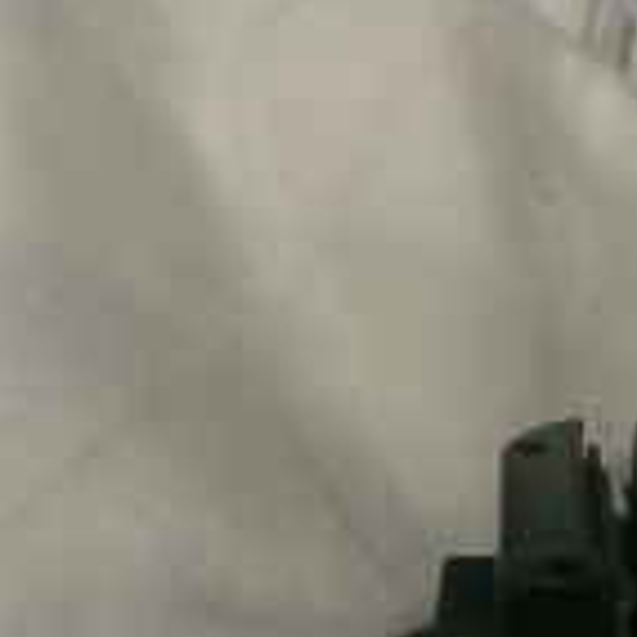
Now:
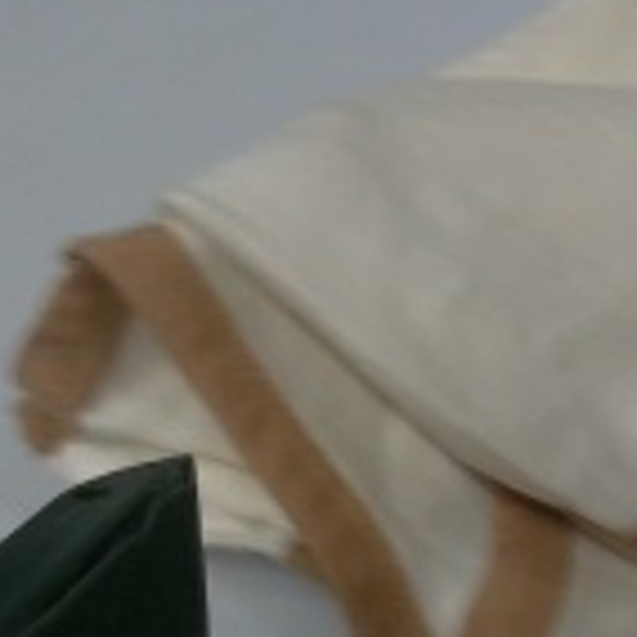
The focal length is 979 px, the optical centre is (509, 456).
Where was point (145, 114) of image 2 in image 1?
out of view
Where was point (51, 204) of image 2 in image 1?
out of view
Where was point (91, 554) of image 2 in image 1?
on the gripper
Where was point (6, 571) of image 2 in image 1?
on the gripper
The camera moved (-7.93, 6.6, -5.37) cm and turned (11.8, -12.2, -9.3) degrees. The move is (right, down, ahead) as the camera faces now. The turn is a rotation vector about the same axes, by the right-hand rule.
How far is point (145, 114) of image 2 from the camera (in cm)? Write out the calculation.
Match in image 1: out of view, so can't triangulate
Depth ≈ 23.1 cm
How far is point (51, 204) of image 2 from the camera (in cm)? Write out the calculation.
Match in image 1: out of view, so can't triangulate
Depth ≈ 21.2 cm
